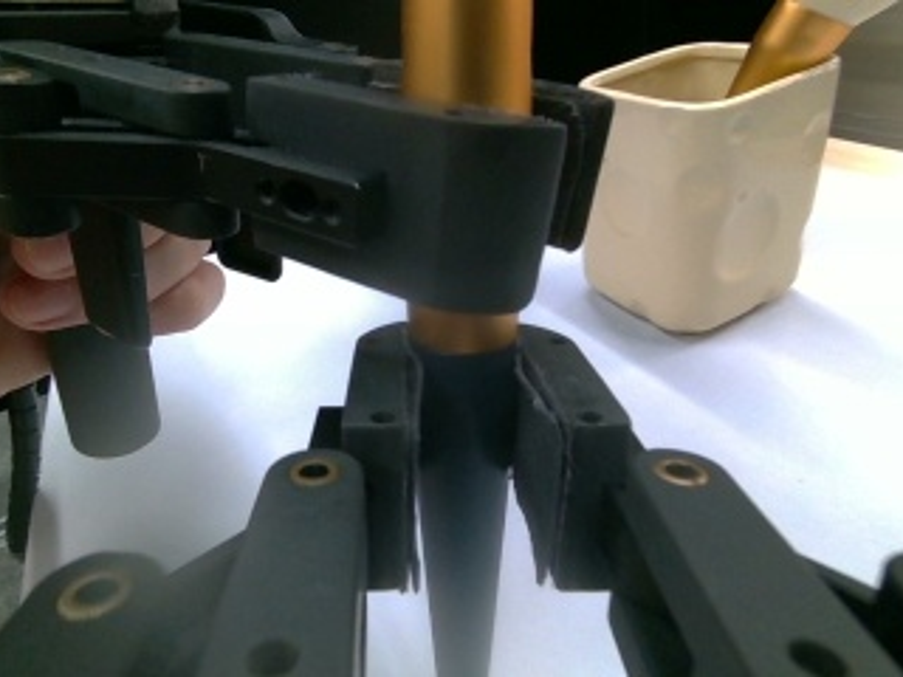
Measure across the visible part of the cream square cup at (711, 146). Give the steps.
True size ≈ 13.6 cm
Endpoints: (711, 43), (711, 328)
Size in the image = 328 − 43 = 285 px
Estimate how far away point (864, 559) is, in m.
0.184
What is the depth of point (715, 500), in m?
0.063
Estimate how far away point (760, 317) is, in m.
0.287
